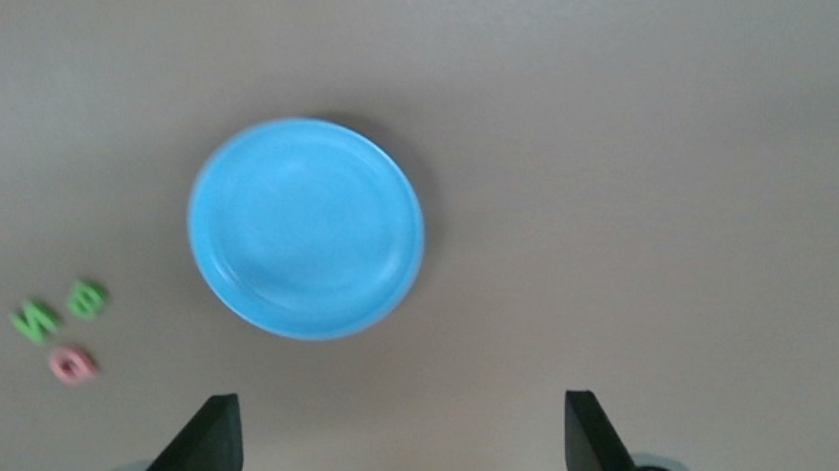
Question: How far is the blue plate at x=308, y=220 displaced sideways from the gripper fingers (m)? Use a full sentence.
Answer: Relative to the jaws, the side-to-side position of the blue plate at x=308, y=220 is 0.102 m to the left.

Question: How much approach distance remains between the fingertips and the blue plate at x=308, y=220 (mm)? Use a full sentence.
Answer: Counting only the direction the gripper points, the blue plate at x=308, y=220 is ahead of the jaw tips by 328 mm.

